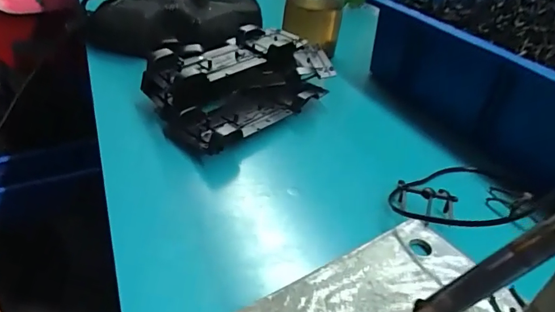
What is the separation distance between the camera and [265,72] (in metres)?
0.528

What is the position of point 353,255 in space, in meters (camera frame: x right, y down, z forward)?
(0.060, 0.080, 0.353)

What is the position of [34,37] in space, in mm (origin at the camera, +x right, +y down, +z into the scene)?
(-735, -358, 1232)

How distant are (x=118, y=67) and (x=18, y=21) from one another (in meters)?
0.908

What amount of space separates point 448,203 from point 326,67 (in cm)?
23.2

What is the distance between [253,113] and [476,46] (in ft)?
0.793

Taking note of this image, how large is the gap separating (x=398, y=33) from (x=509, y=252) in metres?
0.422

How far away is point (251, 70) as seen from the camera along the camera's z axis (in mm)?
516

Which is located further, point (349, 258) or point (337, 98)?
point (337, 98)

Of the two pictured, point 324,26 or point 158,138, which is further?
point 324,26

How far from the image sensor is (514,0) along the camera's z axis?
21.78 inches

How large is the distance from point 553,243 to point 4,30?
1.549 m

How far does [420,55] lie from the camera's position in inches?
21.49

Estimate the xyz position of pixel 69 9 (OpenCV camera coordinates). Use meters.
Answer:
(-0.632, -0.445, 1.248)

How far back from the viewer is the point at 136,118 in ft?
1.613

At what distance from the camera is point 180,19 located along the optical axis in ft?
2.013

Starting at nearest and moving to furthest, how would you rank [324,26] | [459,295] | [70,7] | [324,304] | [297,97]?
[459,295] < [324,304] < [297,97] < [324,26] < [70,7]

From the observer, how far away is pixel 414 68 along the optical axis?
1.904 ft

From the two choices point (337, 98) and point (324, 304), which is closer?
point (324, 304)

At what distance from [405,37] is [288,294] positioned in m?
0.361

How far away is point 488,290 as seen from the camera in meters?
0.177

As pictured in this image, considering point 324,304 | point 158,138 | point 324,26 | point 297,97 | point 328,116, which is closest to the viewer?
point 324,304

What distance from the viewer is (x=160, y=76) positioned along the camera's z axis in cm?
48.2
